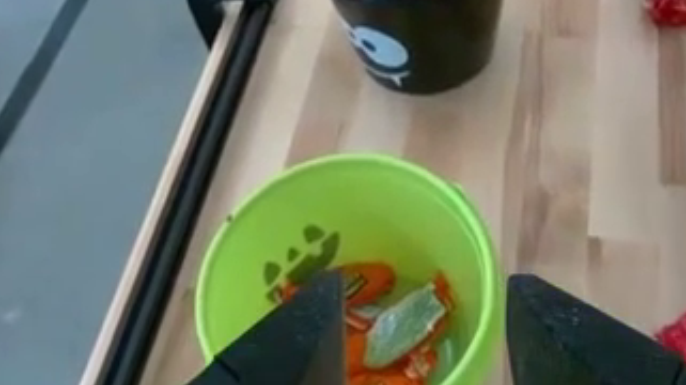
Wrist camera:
Looking through the camera, the surface at x=212, y=110 is about 544 mm away.
Relative to the camera, the surface at x=650, y=232 sits at a depth of 436 mm.
With the surface at x=364, y=189 set to zero depth, the surface at x=238, y=142 sits at 149 mm.
The distance from the camera to the surface at x=50, y=97 is 1820 mm.
